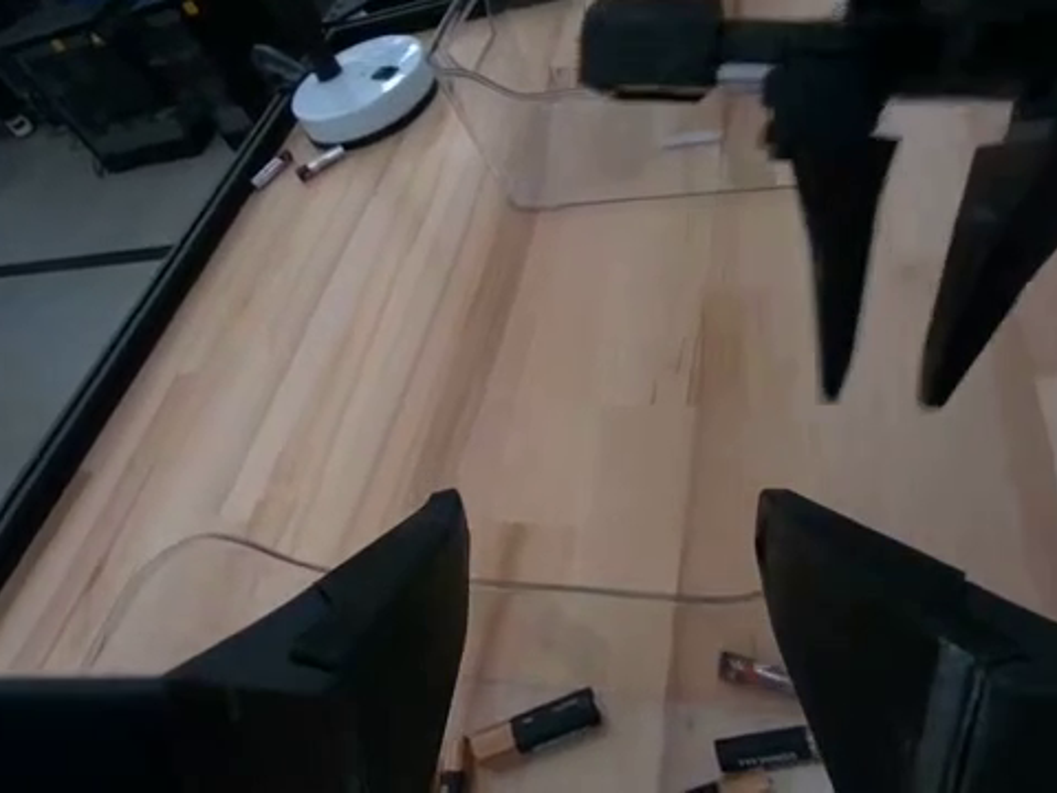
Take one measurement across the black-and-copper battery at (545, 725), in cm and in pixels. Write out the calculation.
Physical size ≈ 4.8 cm
Edges: (474, 755), (594, 705)
Size in pixels = sqrt((594 - 474)^2 + (755 - 705)^2) = 130 px
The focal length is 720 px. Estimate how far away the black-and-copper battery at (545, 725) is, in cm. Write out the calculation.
Depth = focal length * physical size / size in pixels = 720 * 4.8 / 130 = 26.6 cm
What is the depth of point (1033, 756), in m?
0.053
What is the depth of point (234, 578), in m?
0.363
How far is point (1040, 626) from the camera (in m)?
0.064
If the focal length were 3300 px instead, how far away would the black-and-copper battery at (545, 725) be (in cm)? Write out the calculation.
Depth = focal length * physical size / size in pixels = 3300 * 4.8 / 130 = 121.8 cm
